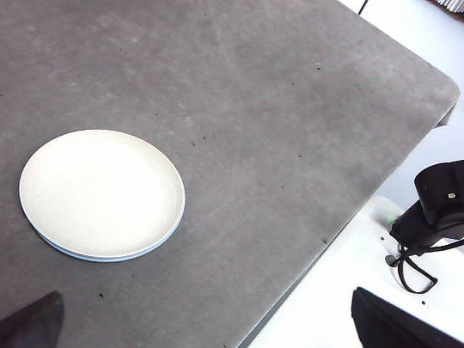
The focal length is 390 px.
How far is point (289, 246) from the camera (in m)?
0.551
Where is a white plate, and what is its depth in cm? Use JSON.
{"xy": [100, 193], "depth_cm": 52.4}
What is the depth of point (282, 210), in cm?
58.3
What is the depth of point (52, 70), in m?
0.638
